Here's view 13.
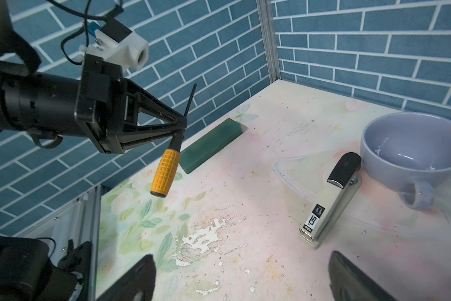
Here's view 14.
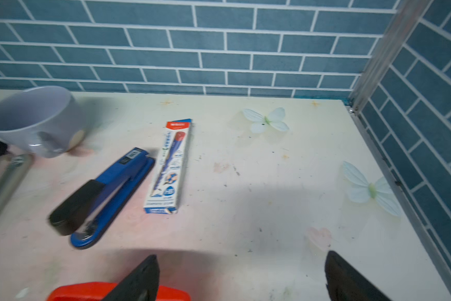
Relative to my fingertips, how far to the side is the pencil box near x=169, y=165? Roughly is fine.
12cm left

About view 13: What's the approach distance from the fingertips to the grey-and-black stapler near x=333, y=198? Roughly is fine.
about 14cm

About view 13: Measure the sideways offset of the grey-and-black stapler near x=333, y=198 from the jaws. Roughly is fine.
14cm right

